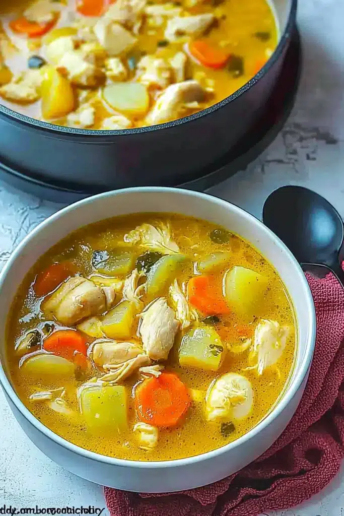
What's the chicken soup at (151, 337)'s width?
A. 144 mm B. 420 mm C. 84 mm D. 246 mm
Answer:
A
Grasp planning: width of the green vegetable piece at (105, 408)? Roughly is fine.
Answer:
23 mm
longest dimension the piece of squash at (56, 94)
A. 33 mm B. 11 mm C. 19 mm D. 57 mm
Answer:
A
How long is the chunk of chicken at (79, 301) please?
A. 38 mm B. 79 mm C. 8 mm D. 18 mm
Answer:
A
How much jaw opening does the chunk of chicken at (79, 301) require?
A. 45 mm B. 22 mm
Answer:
B
